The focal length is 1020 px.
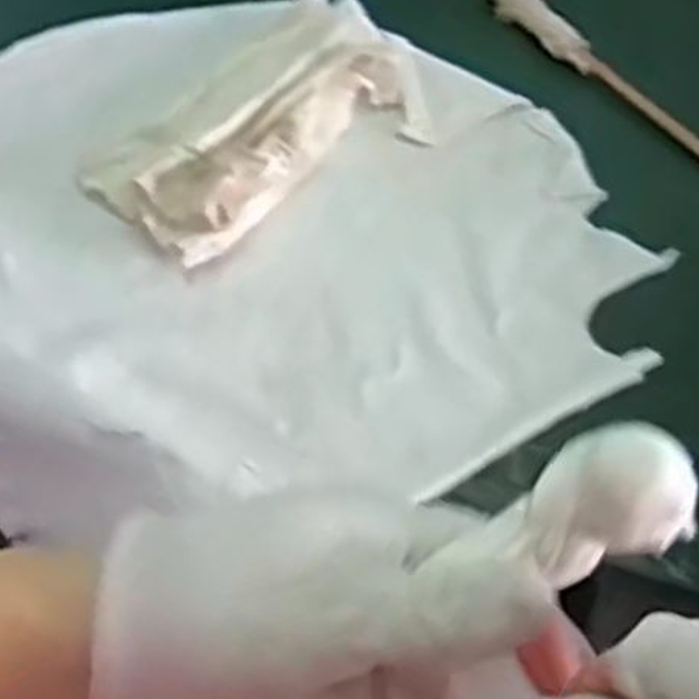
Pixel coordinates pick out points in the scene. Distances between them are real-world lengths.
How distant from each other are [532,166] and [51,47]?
0.888 feet

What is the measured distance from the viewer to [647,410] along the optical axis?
496 mm

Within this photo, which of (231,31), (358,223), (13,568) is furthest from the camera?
(231,31)

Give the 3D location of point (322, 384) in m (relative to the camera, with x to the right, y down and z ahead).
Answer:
(-0.013, 0.017, 0.486)

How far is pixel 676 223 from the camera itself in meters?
0.551

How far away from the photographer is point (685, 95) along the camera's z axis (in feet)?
1.949

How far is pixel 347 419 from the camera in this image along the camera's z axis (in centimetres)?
47.8

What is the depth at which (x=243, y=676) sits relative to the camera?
0.791 ft

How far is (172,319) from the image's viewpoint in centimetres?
49.7

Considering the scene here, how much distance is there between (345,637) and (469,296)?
29.9cm

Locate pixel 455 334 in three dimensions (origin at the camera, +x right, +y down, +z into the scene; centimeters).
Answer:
(5.0, -0.6, 50.7)

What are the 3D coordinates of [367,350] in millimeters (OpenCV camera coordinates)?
(8, 1, 498)

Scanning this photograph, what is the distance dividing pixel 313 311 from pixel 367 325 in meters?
0.027

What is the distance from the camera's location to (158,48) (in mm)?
574

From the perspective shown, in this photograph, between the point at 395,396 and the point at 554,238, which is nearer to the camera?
the point at 395,396

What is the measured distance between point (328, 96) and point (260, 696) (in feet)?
1.248

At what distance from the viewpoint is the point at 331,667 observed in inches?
9.66

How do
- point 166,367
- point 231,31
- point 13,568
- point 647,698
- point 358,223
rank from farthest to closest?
point 231,31 > point 358,223 > point 166,367 > point 13,568 > point 647,698

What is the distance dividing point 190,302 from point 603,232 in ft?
0.695

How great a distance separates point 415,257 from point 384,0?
0.181 meters

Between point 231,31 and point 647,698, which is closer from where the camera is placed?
point 647,698

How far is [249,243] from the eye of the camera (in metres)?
0.524

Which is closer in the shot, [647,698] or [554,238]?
[647,698]
